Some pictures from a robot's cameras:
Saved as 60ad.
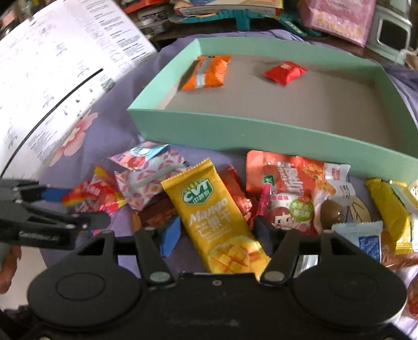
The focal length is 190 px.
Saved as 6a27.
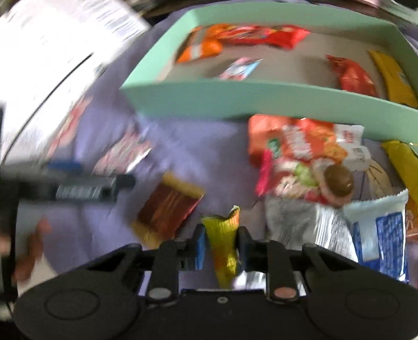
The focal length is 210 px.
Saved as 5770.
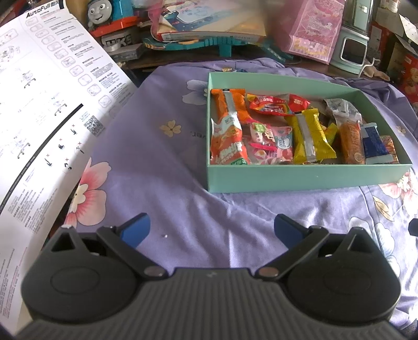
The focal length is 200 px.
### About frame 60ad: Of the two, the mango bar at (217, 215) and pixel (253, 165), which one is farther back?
Pixel (253, 165) is further away.

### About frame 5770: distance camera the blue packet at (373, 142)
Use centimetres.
That's 24.4cm.

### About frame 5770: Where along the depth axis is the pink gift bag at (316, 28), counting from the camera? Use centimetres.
That's 42.2cm.

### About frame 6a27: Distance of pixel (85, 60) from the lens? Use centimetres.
It's about 46.1cm away.

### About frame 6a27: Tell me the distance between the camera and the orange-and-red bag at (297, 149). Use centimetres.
Approximately 18.5cm.

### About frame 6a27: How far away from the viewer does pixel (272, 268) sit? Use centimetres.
Roughly 6.8cm.

